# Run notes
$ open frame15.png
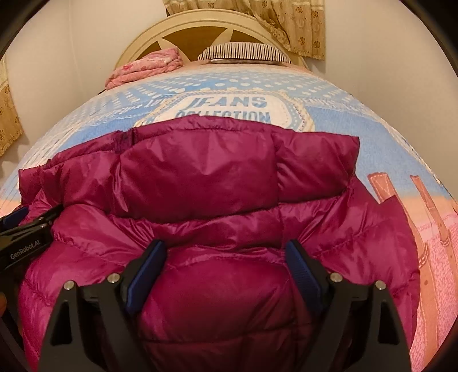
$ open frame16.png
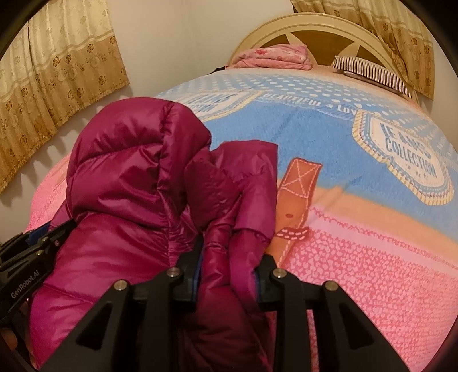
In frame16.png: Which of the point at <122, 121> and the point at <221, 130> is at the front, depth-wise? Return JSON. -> {"value": "point at <122, 121>"}
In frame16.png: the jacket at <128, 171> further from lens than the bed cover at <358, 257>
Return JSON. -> {"value": false}
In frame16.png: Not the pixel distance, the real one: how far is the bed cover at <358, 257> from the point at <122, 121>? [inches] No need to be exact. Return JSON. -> {"value_in": 9}
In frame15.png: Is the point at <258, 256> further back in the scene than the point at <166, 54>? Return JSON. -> {"value": false}
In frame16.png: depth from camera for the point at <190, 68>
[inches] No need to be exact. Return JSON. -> {"value_in": 65}
